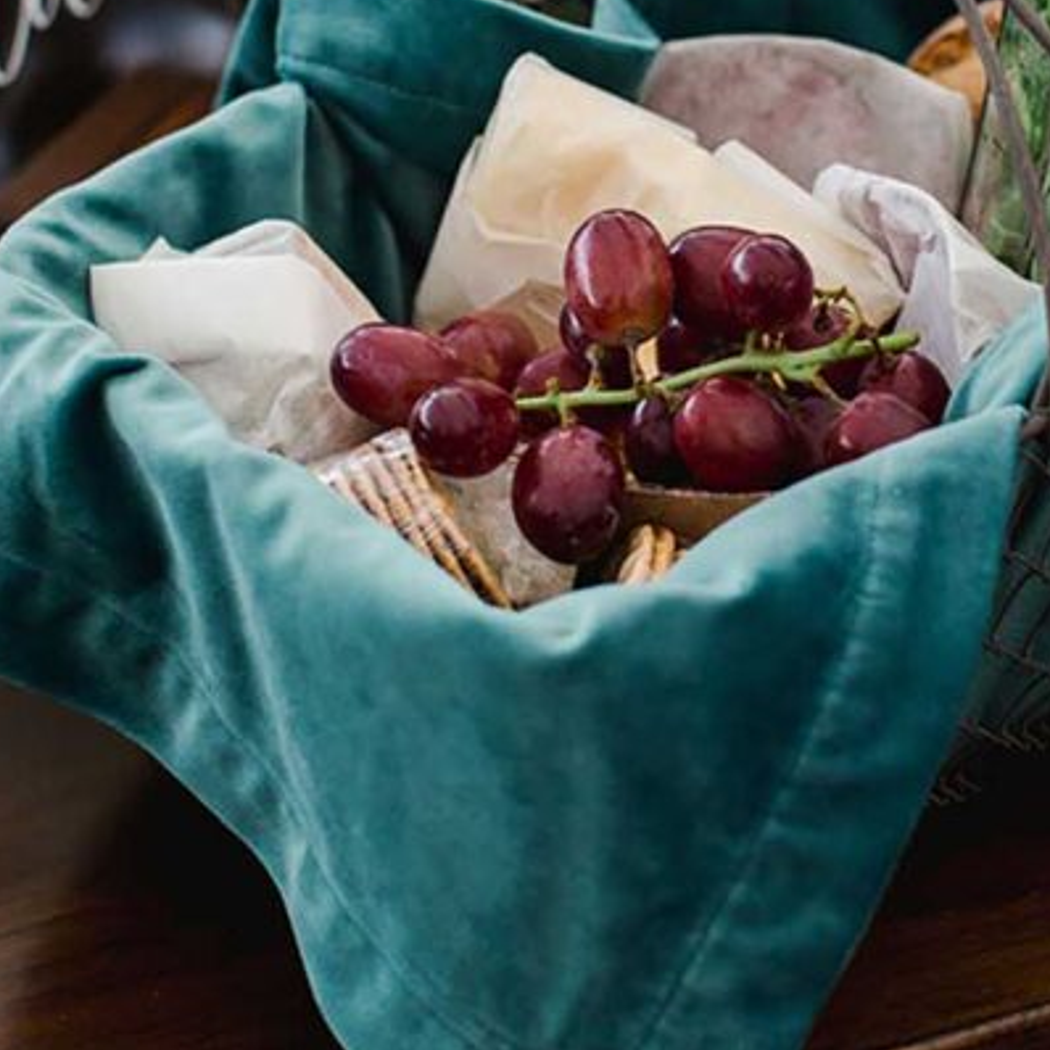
How far back from the lens is the teal velvet cloth at (695, 713)? Approximately 68.6 centimeters
Next: the point at (576, 1006) or the point at (571, 127), which is closer to the camera? The point at (576, 1006)
What depth would a depth sensor at the camera report for the red grape bunch? Approximately 76.5 centimeters
Figure out whether the point at (697, 188) or the point at (948, 631) is nearer the camera. The point at (948, 631)
How far off is the red grape bunch at (645, 381) from the teal velvet cloth at (695, 713)? Approximately 9.6 centimeters
